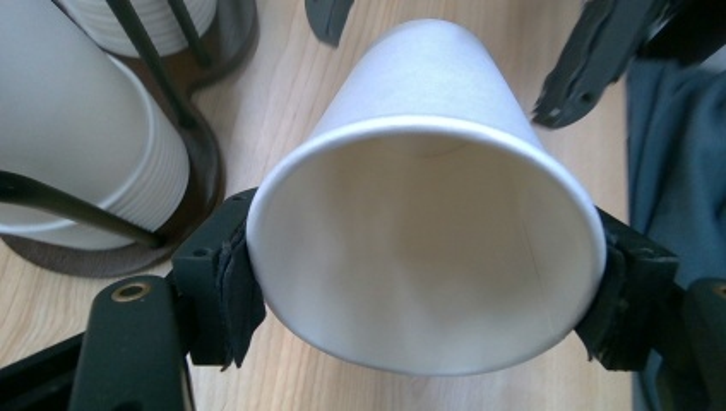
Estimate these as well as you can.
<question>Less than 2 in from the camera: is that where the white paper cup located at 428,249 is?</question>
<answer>No</answer>
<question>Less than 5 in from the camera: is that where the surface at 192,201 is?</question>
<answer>No</answer>
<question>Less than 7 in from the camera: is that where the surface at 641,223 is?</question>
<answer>No</answer>
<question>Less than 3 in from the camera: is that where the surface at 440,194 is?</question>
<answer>No</answer>
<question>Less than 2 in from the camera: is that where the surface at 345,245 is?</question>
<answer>No</answer>
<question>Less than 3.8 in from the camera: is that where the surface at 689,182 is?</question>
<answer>No</answer>
